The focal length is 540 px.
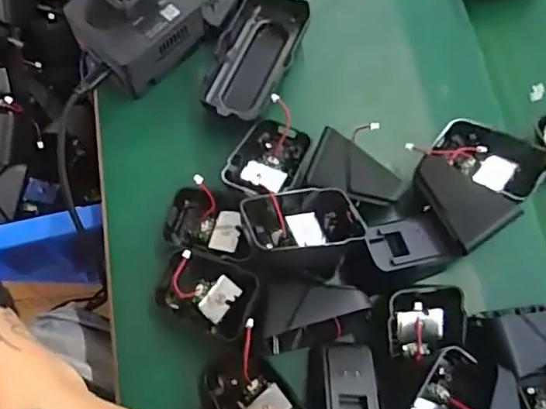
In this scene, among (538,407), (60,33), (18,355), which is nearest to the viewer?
(18,355)

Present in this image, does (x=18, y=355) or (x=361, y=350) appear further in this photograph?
(x=361, y=350)

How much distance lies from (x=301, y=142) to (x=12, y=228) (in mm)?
232

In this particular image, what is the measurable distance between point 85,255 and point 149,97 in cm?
16.5

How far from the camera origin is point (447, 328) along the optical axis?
340mm

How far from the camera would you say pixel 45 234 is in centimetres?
40.5

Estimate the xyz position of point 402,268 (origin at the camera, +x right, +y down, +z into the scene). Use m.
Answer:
(0.079, 0.041, 0.342)

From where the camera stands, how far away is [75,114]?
0.45m

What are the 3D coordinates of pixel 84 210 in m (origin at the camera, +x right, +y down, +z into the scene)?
(-0.149, 0.005, 0.413)

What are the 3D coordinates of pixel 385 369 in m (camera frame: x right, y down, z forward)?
(0.070, 0.105, 0.342)

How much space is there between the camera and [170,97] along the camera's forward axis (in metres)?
0.41

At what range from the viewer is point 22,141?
1.444 feet

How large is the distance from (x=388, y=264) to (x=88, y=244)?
268 millimetres

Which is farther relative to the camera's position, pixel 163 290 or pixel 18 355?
pixel 163 290

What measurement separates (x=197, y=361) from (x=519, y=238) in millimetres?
249

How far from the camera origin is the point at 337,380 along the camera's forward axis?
0.32m

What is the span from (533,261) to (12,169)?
410 millimetres

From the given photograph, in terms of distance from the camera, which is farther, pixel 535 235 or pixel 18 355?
pixel 535 235

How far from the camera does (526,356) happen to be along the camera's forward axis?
0.33 meters

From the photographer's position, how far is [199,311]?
344 mm

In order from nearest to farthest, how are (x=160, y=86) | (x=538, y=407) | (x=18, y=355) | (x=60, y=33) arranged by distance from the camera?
(x=18, y=355), (x=538, y=407), (x=160, y=86), (x=60, y=33)

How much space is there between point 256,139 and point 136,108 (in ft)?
0.33

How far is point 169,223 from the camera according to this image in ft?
1.19
